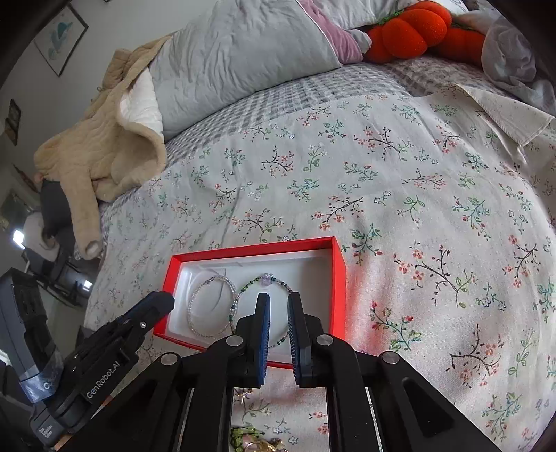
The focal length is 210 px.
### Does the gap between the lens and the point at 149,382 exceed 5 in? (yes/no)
no

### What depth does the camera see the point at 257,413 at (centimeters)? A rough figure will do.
15

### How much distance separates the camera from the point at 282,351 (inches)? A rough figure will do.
5

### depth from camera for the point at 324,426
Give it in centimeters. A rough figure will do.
13

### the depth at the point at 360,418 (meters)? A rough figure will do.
0.04

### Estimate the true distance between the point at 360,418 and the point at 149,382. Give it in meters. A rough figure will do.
0.07

